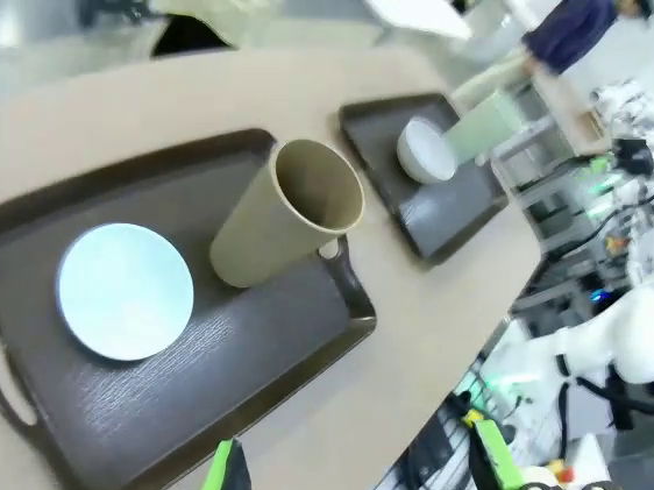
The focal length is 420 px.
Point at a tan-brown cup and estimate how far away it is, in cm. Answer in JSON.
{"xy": [310, 189], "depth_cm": 37.9}
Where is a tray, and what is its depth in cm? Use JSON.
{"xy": [120, 427], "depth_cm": 31.4}
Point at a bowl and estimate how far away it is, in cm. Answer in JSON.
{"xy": [423, 150], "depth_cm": 68.2}
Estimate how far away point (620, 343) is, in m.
0.70
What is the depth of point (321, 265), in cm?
51.1
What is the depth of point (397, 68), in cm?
81.8
